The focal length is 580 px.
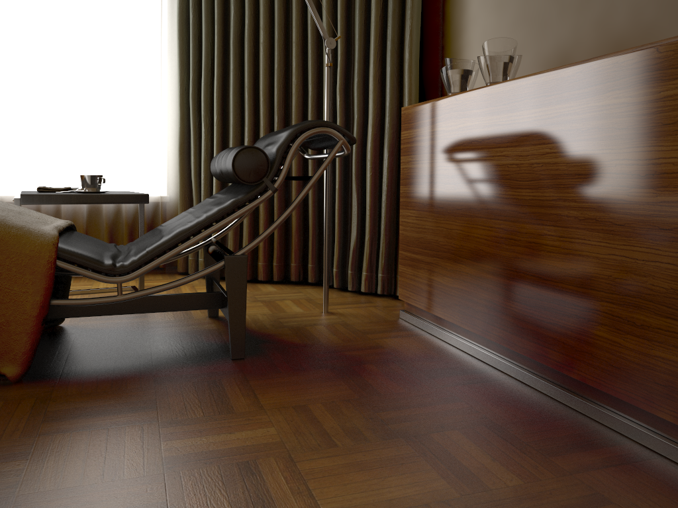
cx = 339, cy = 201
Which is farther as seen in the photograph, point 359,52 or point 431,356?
point 359,52

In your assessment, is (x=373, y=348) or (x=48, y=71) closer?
(x=373, y=348)

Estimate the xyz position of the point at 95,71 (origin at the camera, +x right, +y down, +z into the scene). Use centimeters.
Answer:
(-144, -77, 345)

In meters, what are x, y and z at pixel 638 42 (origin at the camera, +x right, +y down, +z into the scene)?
(0.95, -0.50, 1.85)

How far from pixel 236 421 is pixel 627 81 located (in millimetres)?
1220

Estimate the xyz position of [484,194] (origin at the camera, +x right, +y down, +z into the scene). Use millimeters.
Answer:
(470, -23, 1881)

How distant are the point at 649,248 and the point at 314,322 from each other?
1433mm

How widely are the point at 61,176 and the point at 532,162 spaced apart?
278 cm

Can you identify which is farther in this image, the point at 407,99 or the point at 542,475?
the point at 407,99

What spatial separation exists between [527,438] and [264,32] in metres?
2.54

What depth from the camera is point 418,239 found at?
2322 mm

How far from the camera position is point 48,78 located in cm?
335

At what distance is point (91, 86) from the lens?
3.45 metres

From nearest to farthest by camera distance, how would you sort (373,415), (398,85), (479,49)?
(373,415) < (479,49) < (398,85)

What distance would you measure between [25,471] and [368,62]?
239 cm

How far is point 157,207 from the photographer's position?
11.8ft

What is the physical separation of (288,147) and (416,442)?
106cm

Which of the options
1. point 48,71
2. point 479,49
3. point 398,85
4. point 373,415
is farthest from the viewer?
point 48,71

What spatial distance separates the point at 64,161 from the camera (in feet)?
11.1

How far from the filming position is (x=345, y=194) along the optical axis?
3.09 m

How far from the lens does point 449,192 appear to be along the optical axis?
6.86 ft

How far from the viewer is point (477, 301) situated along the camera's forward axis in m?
1.93

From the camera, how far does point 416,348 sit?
2.05 metres
